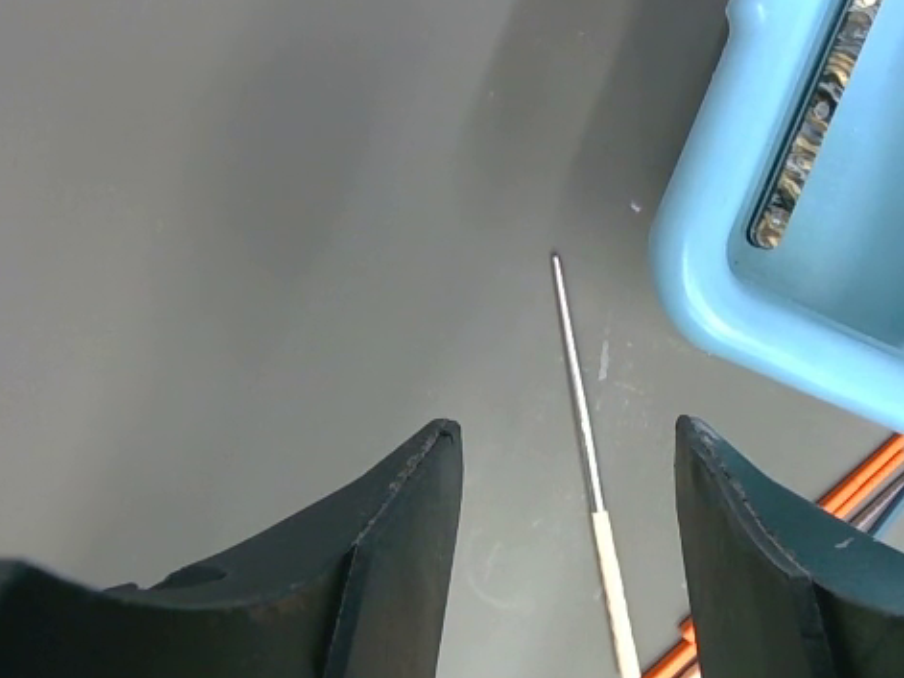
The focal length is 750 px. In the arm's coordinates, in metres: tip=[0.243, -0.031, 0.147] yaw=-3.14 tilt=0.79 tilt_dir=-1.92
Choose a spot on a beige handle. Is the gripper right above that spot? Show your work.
Beige handle: at (609, 559)
Where the gripper would land: (450, 345)
Gap right in the image ≈ 0.064 m
Gap up in the image ≈ -0.093 m
Image right, in the arm's axes = (cos(yaw), sin(yaw)) = (cos(-3.14), sin(-3.14)) = (-1.000, -0.002)
Image up, in the arm's axes = (-sin(yaw), cos(yaw)) = (0.002, -1.000)
Move = gap right * image right + gap up * image up = 0.064 * (-1.000, -0.002) + (-0.093) * (0.002, -1.000) = (-0.064, 0.093) m
Target = tip + move = (0.243, -0.031) + (-0.064, 0.093) = (0.179, 0.062) m
Length of the move = sqrt((-0.064)^2 + 0.093^2) = 0.113 m
Lined up (within 0.02 m)? 0.113 >= 0.02, so no
